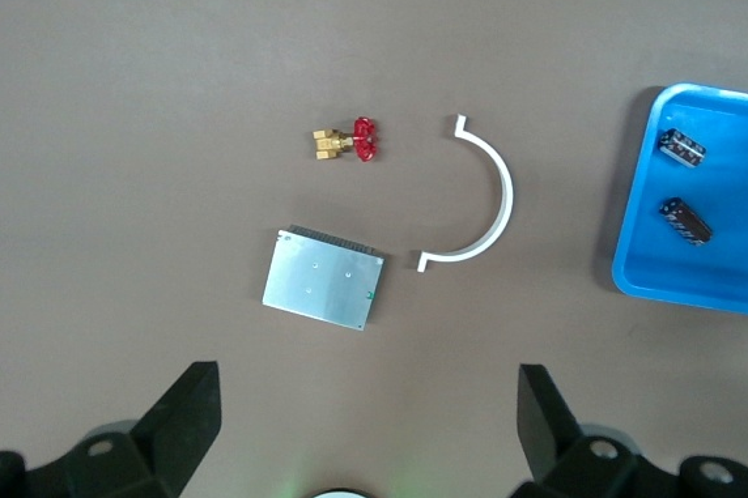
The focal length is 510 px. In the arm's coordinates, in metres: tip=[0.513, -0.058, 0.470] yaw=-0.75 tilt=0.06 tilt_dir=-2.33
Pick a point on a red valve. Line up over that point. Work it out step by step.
Red valve: at (365, 139)
Where the gripper would land: (392, 194)
Gap right in the image ≈ -0.029 m
Gap up in the image ≈ 0.070 m
Image right, in the arm's axes = (cos(yaw), sin(yaw)) = (cos(-0.75), sin(-0.75)) = (0.732, -0.682)
Image up, in the arm's axes = (-sin(yaw), cos(yaw)) = (0.682, 0.732)
Move = gap right * image right + gap up * image up = -0.029 * (0.732, -0.682) + 0.070 * (0.682, 0.732) = (0.027, 0.071) m
Target = tip + move = (0.513, -0.058) + (0.027, 0.071) = (0.540, 0.013) m
Distance to move = sqrt(0.027^2 + 0.071^2) = 0.076 m
Lined up before the move (within 0.02 m)? 0.076 >= 0.02, so no
